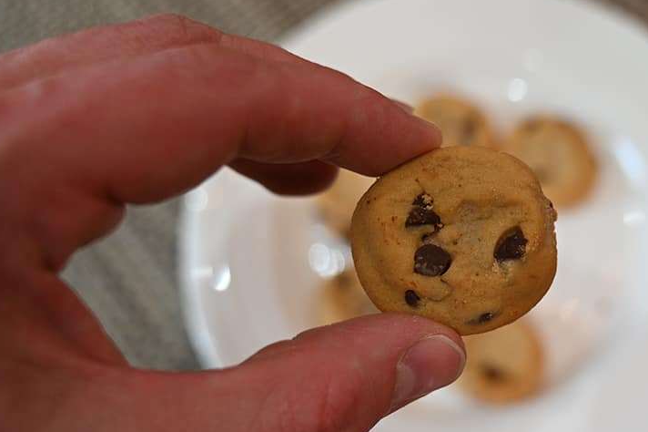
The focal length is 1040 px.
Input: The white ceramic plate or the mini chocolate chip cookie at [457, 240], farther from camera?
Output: the white ceramic plate
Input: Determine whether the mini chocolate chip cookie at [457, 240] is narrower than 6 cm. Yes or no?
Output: yes
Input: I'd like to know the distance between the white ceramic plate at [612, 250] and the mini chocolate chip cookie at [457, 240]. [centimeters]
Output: 17.0 cm
